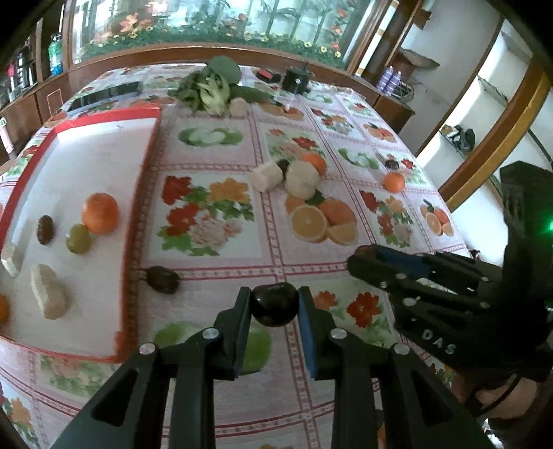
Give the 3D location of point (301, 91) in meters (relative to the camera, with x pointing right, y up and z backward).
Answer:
(0.069, 0.354, -0.422)

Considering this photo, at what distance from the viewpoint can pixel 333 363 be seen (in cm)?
6.6

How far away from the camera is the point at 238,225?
0.191m

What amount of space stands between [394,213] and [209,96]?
32.7cm

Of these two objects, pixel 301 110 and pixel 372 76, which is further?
pixel 372 76

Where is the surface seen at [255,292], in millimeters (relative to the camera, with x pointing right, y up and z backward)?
(-10, -30, -114)

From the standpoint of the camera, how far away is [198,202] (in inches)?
7.53

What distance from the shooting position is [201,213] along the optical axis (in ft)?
0.613

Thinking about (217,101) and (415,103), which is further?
(415,103)

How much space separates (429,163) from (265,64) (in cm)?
121.3

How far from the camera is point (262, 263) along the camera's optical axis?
179mm

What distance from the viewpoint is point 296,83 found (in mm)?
398

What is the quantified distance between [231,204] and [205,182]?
39 mm

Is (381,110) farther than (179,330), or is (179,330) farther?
(381,110)

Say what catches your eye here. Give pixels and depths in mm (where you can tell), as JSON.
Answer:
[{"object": "dark date", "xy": [45, 230]}, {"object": "red-rimmed white tray", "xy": [135, 195], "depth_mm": 145}, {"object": "green fruit", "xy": [78, 238]}, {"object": "dark round fruit", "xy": [275, 304], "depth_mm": 109}]

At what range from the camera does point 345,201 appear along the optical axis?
0.252 meters

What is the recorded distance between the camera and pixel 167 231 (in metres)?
0.168

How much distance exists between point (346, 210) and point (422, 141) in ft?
4.968
